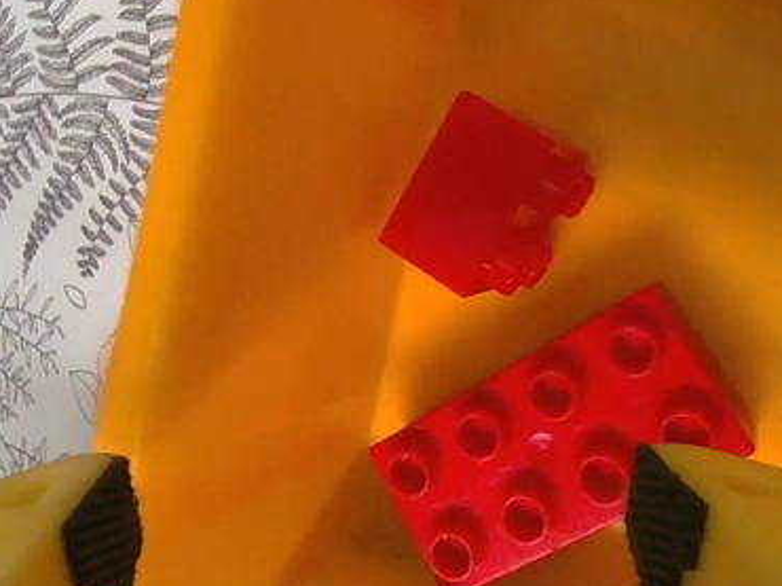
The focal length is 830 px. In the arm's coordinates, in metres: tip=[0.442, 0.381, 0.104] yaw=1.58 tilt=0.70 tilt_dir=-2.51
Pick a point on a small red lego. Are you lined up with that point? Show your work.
Small red lego: at (506, 474)
Spot straight below the gripper: (534, 401)
Offset right in the picture ~ -0.006 m
Offset up in the picture ~ -0.014 m
Picture right, in the arm's axes = (cos(yaw), sin(yaw)) = (cos(1.58), sin(1.58)) = (-0.009, 1.000)
Picture up, in the arm's axes = (-sin(yaw), cos(yaw)) = (-1.000, -0.009)
Move = offset right * picture right + offset up * picture up = -0.006 * (-0.009, 1.000) + (-0.014) * (-1.000, -0.009) = (0.014, -0.006) m
Goal = tip + move = (0.442, 0.381) + (0.014, -0.006) = (0.456, 0.375) m
Length of the move = sqrt(0.014**2 + (-0.006)**2) = 0.015 m
Lined up (within 0.02 m)? 0.015 < 0.02, so yes
